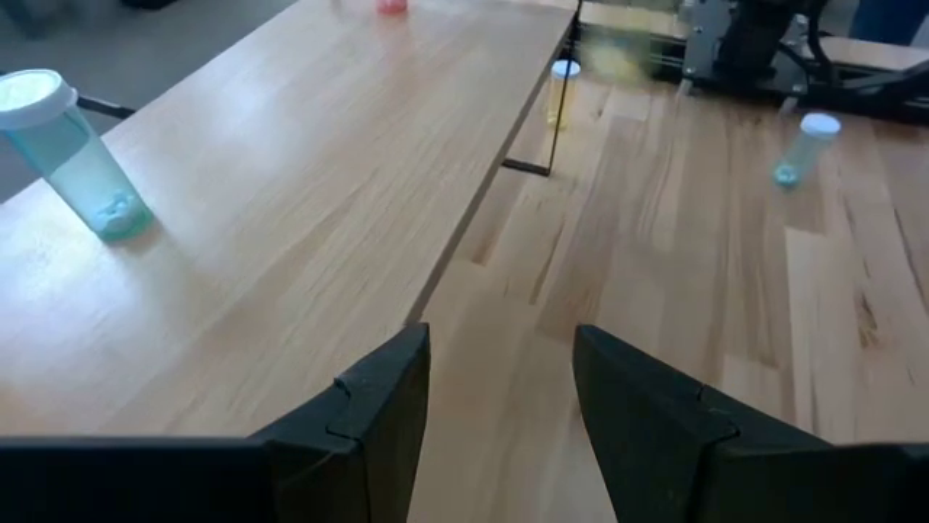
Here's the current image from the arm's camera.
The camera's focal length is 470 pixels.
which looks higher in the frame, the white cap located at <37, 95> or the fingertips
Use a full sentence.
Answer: In the frame, the white cap located at <37, 95> appears higher than the fingertips.
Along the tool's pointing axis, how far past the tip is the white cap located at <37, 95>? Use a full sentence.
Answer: To be level with the white cap located at <37, 95>, the gripper must still advance 6.9 cm.
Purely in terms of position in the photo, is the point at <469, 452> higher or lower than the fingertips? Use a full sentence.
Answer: The point at <469, 452> is lower in the photo.
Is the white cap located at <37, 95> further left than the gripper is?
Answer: Yes.
